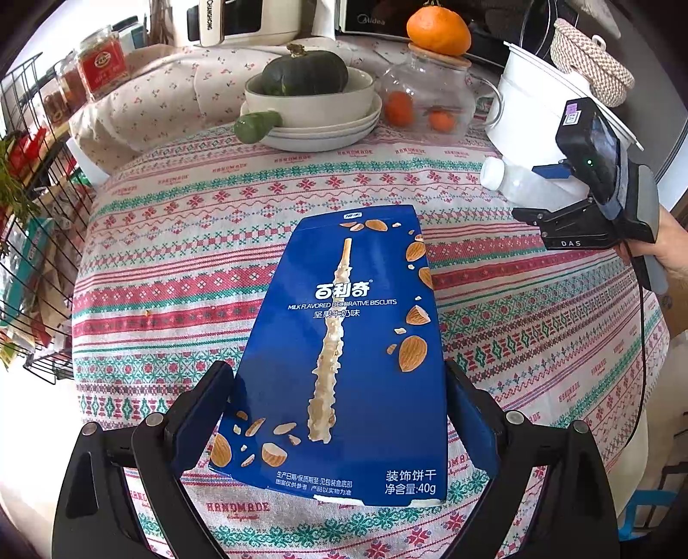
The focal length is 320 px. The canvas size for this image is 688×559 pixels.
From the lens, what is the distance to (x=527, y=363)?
0.581ft

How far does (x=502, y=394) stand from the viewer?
0.543 feet

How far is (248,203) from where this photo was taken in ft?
0.76

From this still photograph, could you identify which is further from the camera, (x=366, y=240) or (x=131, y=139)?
(x=131, y=139)

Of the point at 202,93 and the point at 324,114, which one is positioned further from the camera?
the point at 202,93

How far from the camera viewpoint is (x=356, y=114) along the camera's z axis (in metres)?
0.24

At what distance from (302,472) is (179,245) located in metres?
0.21

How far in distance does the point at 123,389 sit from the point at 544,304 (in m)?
0.38

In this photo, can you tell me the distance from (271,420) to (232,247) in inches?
6.41

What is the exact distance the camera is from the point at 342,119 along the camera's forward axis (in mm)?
235

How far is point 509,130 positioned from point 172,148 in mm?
464

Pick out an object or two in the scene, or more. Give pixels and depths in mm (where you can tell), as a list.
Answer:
- woven basket (588, 61)
- flat blue biscuit box (345, 343): 100 mm
- wire rack (29, 223)
- green squash (306, 72): 211 mm
- bottle (511, 181): 233 mm
- patterned tablecloth (180, 258): 200 mm

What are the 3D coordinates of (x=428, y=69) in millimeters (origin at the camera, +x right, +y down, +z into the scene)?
(115, -274, 231)

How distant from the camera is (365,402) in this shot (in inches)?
3.25

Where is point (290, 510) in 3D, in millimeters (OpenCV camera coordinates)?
(-29, 136, 122)

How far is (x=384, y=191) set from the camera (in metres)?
0.25

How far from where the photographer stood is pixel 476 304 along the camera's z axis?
20.0cm

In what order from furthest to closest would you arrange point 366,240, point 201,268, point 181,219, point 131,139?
point 131,139
point 181,219
point 201,268
point 366,240
